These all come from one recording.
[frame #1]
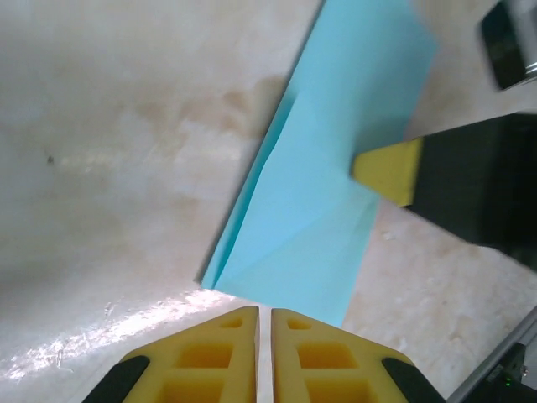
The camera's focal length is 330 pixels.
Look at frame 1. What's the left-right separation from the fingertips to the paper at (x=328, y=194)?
3.4 centimetres right
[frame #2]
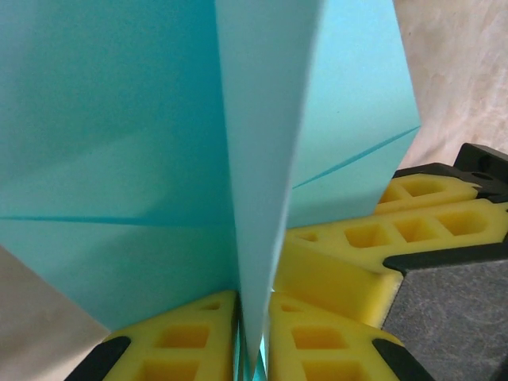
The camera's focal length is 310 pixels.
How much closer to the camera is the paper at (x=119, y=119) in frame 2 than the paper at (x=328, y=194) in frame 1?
10.9 centimetres
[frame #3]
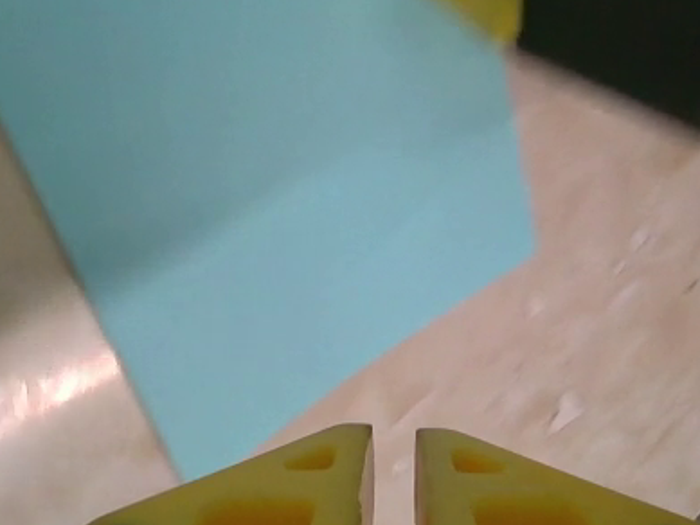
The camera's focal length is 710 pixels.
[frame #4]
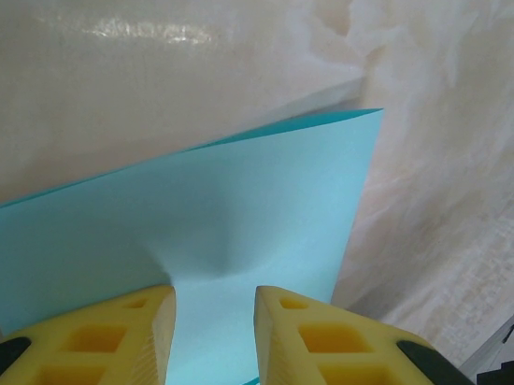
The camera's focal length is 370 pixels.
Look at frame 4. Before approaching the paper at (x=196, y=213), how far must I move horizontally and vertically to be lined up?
0.4 centimetres left and 2.6 centimetres up
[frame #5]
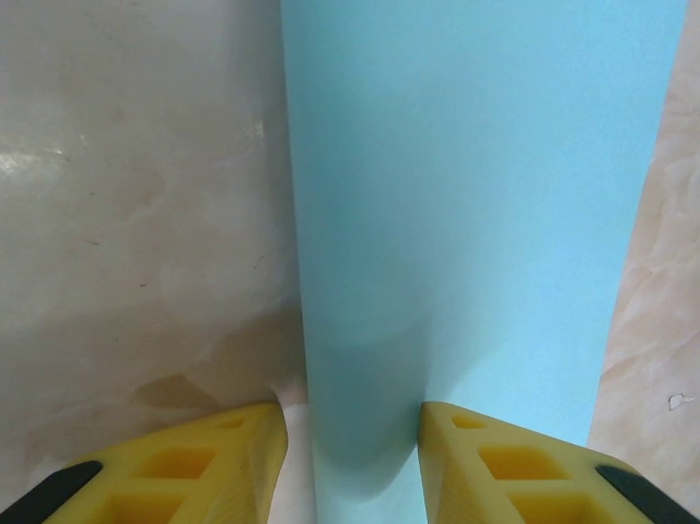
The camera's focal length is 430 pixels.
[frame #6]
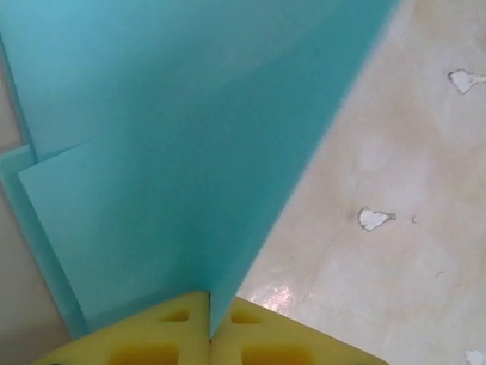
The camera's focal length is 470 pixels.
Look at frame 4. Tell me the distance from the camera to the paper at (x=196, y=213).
About 8.4 centimetres
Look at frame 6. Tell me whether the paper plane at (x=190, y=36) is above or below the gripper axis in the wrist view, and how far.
5.0 centimetres up
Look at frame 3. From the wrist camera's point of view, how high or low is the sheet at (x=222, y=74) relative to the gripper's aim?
3.9 centimetres up
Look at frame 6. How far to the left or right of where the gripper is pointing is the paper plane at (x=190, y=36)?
0.4 centimetres left
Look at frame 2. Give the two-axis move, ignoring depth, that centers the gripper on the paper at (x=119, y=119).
3.0 centimetres left and 5.6 centimetres up
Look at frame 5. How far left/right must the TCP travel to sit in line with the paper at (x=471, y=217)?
2.6 centimetres right
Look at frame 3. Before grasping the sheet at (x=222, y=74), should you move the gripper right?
No
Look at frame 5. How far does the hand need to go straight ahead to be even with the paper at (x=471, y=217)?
About 1.7 centimetres
